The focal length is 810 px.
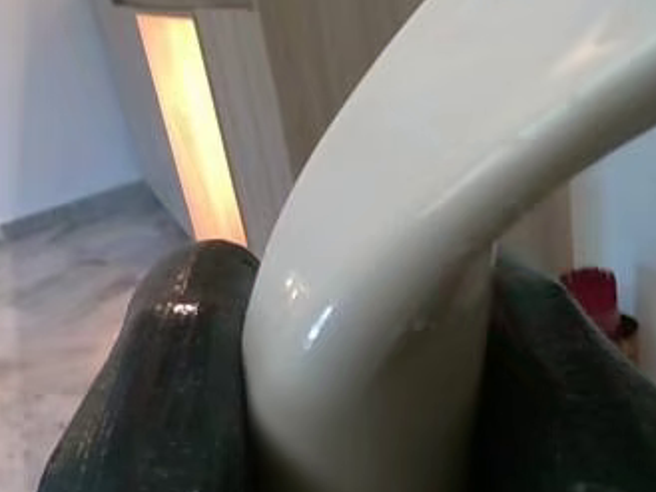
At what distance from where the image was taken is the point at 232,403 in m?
0.063

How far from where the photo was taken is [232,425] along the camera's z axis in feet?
0.202

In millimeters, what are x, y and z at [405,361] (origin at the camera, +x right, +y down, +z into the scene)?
(6, 8, 59)

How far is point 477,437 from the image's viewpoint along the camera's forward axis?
6.9cm

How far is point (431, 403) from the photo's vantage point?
0.062 metres

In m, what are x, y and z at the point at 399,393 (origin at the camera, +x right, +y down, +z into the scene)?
(0.005, 0.011, 0.061)

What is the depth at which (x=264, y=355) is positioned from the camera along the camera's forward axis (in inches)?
2.50

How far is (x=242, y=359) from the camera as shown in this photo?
6.7 cm

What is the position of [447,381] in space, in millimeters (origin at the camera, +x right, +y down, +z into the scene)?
(9, 10, 62)

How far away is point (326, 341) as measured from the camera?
0.195 feet

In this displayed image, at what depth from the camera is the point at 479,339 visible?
0.063 meters

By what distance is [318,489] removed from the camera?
6.5 cm
